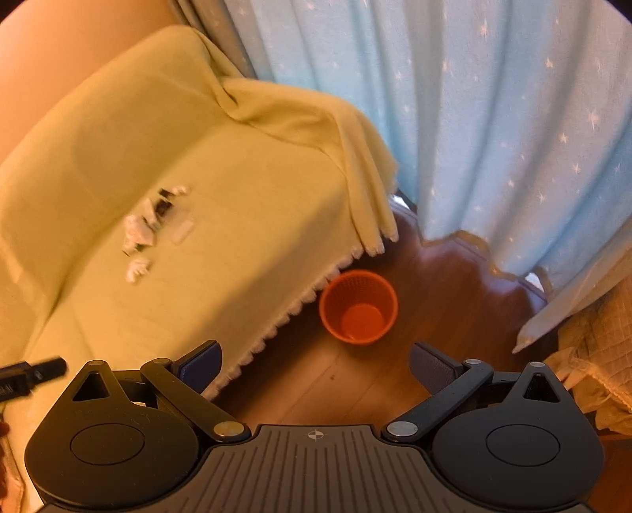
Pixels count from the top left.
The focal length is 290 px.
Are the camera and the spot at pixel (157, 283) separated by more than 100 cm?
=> No
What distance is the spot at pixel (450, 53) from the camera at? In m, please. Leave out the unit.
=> 0.372
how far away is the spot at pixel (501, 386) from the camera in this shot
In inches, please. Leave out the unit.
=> 2.9
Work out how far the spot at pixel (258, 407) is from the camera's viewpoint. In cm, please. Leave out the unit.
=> 85.6
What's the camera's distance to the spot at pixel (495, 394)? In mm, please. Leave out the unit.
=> 74
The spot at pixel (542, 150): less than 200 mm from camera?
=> No
